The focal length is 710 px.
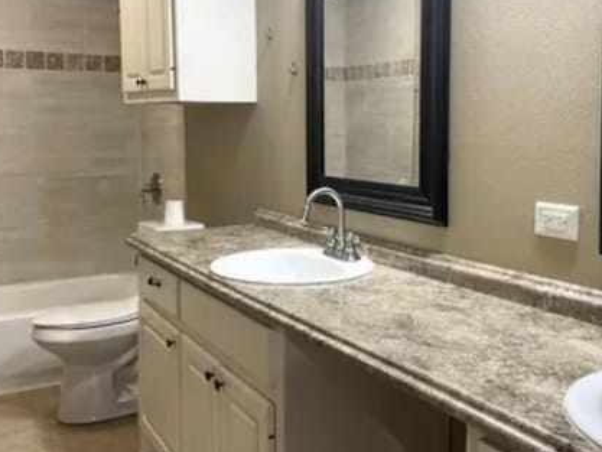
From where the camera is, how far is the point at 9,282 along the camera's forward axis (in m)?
4.01

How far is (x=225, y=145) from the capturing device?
123 inches

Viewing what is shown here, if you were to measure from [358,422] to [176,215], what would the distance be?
1.60 m

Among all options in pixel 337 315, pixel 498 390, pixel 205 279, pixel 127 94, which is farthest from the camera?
pixel 127 94

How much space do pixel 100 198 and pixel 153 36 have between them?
1672mm

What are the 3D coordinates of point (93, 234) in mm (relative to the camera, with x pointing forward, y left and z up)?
(4210, 1218, -49)

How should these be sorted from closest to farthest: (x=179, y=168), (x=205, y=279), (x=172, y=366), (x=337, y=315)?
(x=337, y=315)
(x=205, y=279)
(x=172, y=366)
(x=179, y=168)

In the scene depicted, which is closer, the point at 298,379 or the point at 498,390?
the point at 498,390

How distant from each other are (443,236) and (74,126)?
2813 mm

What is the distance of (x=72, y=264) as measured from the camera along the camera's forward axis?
418 cm

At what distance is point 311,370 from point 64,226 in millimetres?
2860

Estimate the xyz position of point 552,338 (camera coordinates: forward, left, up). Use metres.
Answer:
(1.36, -0.48, -0.22)

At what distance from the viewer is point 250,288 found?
1770 mm

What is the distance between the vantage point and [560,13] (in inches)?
59.3

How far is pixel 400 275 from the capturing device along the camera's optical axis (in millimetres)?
1943

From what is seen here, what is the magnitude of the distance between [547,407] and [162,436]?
1.69m

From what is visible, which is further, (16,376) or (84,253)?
(84,253)

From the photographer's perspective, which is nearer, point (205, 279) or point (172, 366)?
point (205, 279)

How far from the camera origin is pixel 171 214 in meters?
3.07

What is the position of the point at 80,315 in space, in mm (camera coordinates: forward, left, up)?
(3045, 930, -376)

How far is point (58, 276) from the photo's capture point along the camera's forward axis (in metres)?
4.14

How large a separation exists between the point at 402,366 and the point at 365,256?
945mm

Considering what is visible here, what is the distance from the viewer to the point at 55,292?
4.06 meters
